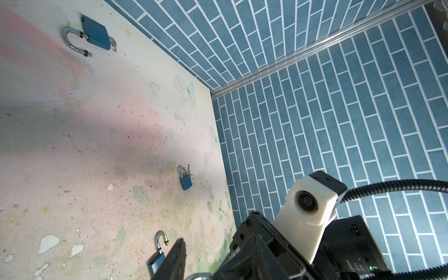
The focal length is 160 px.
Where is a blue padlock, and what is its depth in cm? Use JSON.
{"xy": [187, 177], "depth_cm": 48.0}
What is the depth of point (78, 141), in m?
0.26
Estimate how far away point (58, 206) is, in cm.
22.3
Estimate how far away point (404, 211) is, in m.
0.55
